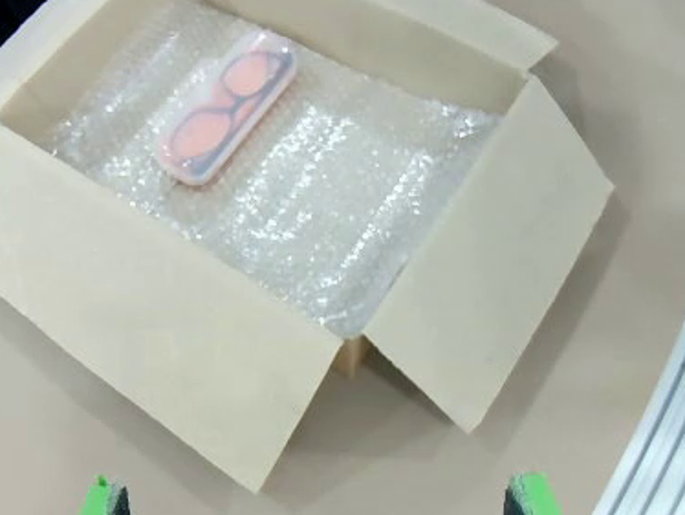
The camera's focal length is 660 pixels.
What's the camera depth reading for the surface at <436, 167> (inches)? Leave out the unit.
21.7
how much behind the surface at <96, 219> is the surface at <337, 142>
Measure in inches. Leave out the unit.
4.6
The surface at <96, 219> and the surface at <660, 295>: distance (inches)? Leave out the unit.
18.0
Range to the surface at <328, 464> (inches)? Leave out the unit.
18.7
